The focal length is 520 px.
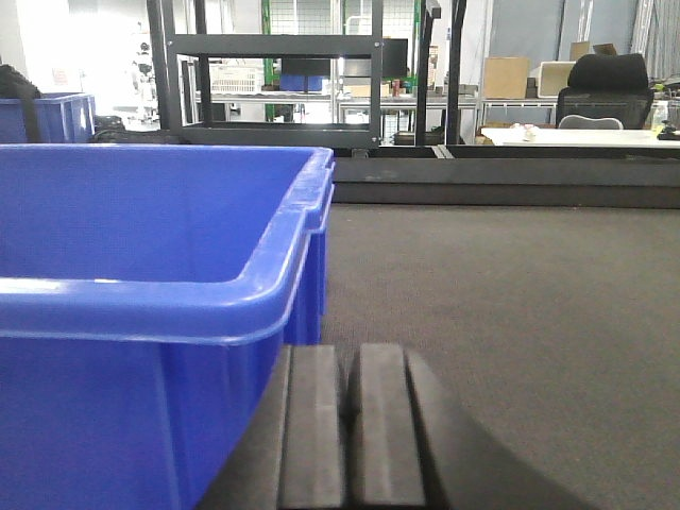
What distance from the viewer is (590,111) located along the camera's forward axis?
2.92 m

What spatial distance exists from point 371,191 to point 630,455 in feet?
2.31

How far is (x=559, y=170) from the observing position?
3.153ft

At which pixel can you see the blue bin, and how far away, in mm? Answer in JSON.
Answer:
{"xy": [139, 233], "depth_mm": 531}

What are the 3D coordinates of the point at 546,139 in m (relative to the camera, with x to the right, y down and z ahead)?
(0.883, -0.422, 2.263)

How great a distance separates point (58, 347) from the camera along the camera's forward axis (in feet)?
0.60

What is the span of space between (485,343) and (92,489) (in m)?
0.36

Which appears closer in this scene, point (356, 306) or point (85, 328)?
point (85, 328)

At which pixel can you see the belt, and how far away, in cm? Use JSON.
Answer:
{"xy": [511, 307], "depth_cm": 56.5}

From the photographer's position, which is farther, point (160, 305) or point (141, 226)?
point (141, 226)

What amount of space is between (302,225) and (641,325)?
1.392 feet

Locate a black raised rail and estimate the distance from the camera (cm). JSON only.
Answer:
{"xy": [499, 181], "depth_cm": 97.6}

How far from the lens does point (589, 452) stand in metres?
0.35

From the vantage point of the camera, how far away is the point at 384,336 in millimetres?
503

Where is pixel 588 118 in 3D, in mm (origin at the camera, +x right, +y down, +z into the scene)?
(1343, -650, 2871)

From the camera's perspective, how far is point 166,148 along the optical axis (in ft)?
1.63

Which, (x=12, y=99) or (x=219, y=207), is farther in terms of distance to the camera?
(x=12, y=99)

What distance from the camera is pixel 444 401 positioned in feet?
0.30

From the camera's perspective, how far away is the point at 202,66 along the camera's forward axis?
6.384ft

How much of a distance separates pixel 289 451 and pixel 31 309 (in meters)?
0.13
